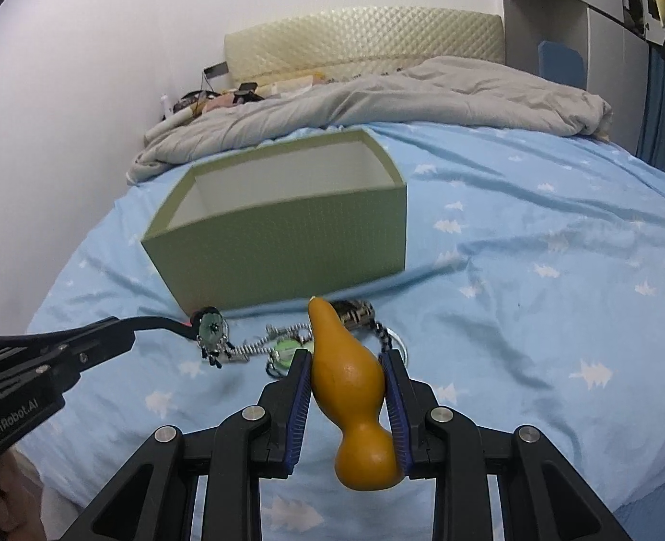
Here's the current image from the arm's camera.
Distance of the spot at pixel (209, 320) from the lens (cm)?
27.8

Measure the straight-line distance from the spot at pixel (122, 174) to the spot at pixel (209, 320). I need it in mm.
1432

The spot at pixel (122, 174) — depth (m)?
1.185

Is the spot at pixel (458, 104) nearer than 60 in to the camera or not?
yes

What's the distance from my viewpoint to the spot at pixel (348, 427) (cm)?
9.5

